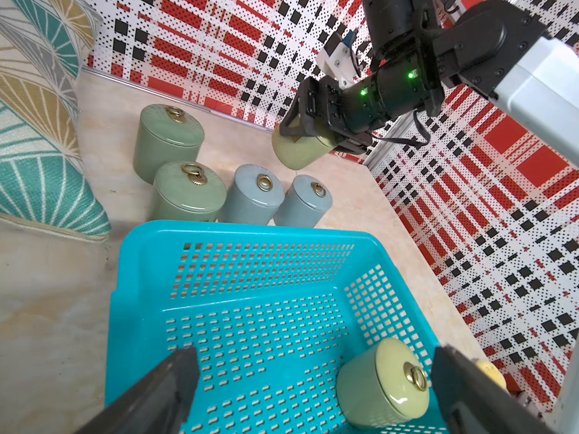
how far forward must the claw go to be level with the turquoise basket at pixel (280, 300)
~22.4 centimetres

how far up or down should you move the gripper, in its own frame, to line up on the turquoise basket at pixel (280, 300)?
down: 18.8 centimetres

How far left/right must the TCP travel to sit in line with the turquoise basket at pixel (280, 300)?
left: 4.8 centimetres

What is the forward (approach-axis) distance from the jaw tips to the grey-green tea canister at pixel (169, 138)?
~28.1 centimetres

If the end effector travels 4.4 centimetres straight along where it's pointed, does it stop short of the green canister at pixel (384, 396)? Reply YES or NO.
YES

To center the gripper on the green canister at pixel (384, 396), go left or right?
right

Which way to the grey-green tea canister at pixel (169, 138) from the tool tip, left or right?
left

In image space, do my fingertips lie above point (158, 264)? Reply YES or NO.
NO

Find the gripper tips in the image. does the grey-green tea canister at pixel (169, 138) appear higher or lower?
higher

